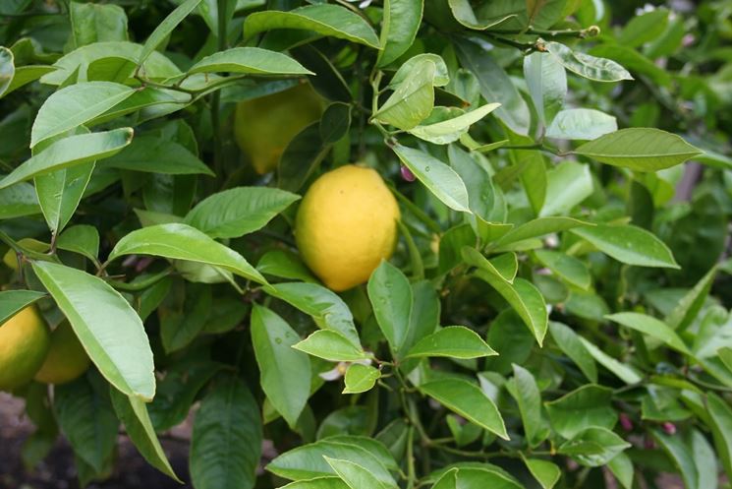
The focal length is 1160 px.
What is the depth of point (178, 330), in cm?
80.1
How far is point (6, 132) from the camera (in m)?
0.842
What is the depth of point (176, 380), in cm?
87.1
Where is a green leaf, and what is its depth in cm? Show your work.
Position in the image: (184, 249)
Edges: (123, 237), (266, 282)
Apparent span = √((266 − 123)² + (282 − 237)²) = 150 px
Actual span ≈ 8.3 cm
Distance from the camera = focal length × actual span / apparent span = 1160 × 8.3 / 150 = 64.2 cm
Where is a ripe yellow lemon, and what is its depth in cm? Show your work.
Position in the image: (347, 225)
Edges: (332, 289), (361, 166)
Apparent span = √((361 − 332)² + (289 − 166)²) = 126 px
Actual span ≈ 8.2 cm
Distance from the camera = focal length × actual span / apparent span = 1160 × 8.2 / 126 = 75.5 cm
